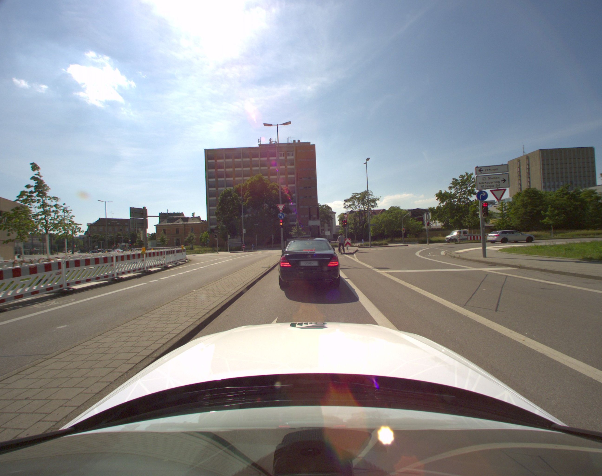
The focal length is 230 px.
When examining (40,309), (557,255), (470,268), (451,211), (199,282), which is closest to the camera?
(40,309)

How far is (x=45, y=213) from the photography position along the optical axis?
38.7ft

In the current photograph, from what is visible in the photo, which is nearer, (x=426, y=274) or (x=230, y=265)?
(x=426, y=274)

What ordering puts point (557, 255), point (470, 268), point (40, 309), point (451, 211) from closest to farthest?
point (40, 309) → point (470, 268) → point (557, 255) → point (451, 211)

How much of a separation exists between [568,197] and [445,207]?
104 feet

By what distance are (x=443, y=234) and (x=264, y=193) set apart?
50.3 m

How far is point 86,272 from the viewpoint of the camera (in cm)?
1256

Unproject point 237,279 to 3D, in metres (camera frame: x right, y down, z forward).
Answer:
(-2.36, 1.46, 7.80)

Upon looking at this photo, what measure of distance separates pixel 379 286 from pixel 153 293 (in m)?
6.88

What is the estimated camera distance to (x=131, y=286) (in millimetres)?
8283

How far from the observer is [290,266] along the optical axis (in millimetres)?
6089

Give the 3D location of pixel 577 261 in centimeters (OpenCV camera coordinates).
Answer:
(1176, 105, 974)

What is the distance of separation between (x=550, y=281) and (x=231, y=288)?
9637 mm

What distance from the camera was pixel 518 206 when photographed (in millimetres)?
54582

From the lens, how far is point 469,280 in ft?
24.4

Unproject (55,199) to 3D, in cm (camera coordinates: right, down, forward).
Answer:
(-1312, -194, 1183)

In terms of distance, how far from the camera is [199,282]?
27.1 feet

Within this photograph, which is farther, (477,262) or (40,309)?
(477,262)

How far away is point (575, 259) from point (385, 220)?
39.4m

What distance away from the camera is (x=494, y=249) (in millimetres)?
16518

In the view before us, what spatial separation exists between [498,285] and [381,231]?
5638 cm

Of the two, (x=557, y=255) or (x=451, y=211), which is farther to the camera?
(x=451, y=211)

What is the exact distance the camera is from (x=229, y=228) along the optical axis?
6117cm
